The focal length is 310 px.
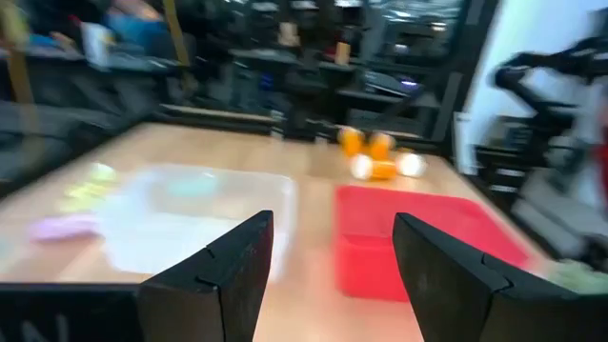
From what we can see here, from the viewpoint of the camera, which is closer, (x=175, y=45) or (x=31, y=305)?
(x=31, y=305)

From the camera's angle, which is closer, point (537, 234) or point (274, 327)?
point (274, 327)

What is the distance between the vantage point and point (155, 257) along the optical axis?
0.315 m

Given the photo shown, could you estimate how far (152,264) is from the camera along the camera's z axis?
1.004ft

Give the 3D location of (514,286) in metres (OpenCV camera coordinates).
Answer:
(0.040, 0.022, 0.057)

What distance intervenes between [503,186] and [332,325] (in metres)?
0.768

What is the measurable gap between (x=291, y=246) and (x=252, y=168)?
0.752 ft

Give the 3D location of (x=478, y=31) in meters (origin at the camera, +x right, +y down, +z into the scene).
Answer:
(0.385, -0.306, 0.672)

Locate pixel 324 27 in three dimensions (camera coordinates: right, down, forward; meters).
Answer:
(0.034, -0.239, 0.513)

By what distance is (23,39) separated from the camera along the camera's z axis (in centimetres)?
181.3

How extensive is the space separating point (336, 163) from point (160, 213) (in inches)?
14.33

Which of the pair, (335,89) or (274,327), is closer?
(274,327)

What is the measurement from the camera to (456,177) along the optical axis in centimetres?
65.5

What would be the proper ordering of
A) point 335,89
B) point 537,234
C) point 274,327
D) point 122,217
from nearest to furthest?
point 274,327, point 122,217, point 537,234, point 335,89

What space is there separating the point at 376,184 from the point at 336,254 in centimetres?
29.1

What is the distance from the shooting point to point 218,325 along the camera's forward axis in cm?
6.1

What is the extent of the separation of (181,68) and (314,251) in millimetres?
1923

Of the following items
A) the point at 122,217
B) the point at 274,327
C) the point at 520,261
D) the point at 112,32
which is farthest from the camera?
the point at 112,32

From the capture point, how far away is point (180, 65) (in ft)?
6.413

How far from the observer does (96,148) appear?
22.17 inches

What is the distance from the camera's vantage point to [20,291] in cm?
3.6

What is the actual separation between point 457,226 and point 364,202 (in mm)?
127

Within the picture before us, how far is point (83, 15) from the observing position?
189.8 centimetres
